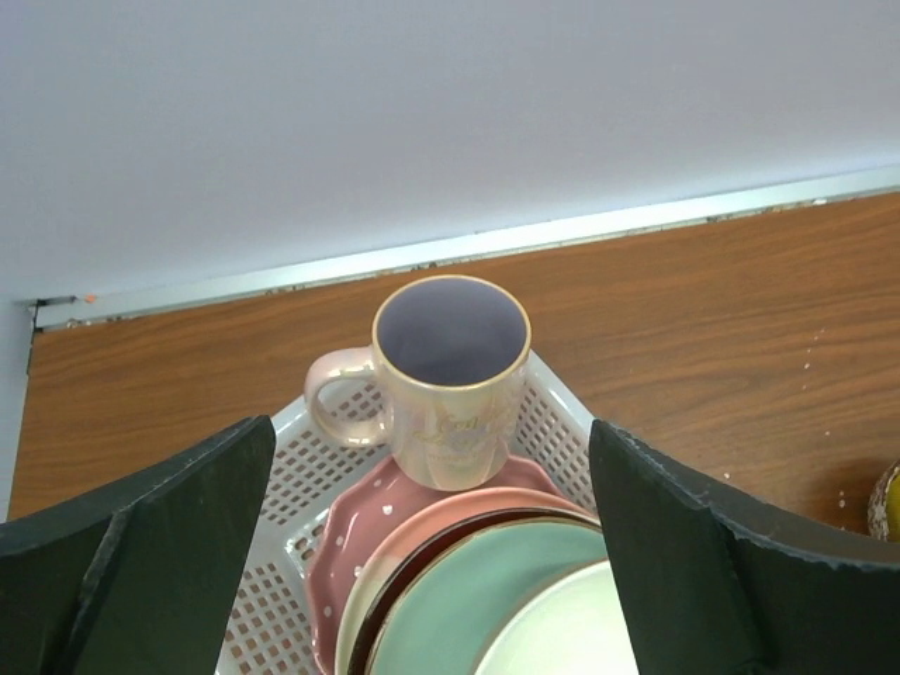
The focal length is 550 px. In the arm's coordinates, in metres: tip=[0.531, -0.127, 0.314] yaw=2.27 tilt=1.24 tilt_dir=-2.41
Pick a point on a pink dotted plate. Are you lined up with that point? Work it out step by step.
Pink dotted plate: at (386, 498)
Where the gripper would land if it went straight down: (477, 510)
Gap right in the image ≈ -0.067 m
Gap up in the image ≈ 0.012 m
Image right, in the arm's axes = (cos(yaw), sin(yaw)) = (cos(2.27), sin(2.27)) = (-0.644, 0.765)
Image up, in the arm's axes = (-sin(yaw), cos(yaw)) = (-0.765, -0.644)
Move = gap right · image right + gap up · image up = -0.067 · (-0.644, 0.765) + 0.012 · (-0.765, -0.644) = (0.034, -0.059) m
Target = tip + move = (0.531, -0.127) + (0.034, -0.059) = (0.565, -0.186) m
Distance to move = √(0.034² + (-0.059)²) = 0.068 m
Lined up (within 0.02 m)? 0.068 ≥ 0.02, so no
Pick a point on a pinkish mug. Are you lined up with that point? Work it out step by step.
Pinkish mug: at (445, 357)
Where the gripper would land if it went straight down: (477, 510)
Gap right in the image ≈ -0.018 m
Gap up in the image ≈ 0.092 m
Image right, in the arm's axes = (cos(yaw), sin(yaw)) = (cos(2.27), sin(2.27)) = (-0.644, 0.765)
Image up, in the arm's axes = (-sin(yaw), cos(yaw)) = (-0.765, -0.644)
Move = gap right · image right + gap up · image up = -0.018 · (-0.644, 0.765) + 0.092 · (-0.765, -0.644) = (-0.059, -0.073) m
Target = tip + move = (0.531, -0.127) + (-0.059, -0.073) = (0.472, -0.200) m
Distance to move = √((-0.059)² + (-0.073)²) = 0.094 m
Lined up (within 0.02 m)? 0.094 ≥ 0.02, so no
